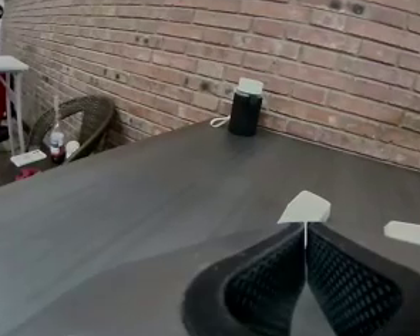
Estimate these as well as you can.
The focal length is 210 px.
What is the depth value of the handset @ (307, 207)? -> Roughly 259 mm.
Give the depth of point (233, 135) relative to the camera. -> Roughly 600 mm.
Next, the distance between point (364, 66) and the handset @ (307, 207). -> Roughly 493 mm.
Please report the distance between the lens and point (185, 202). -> Roughly 335 mm.
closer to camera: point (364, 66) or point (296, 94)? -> Point (364, 66).
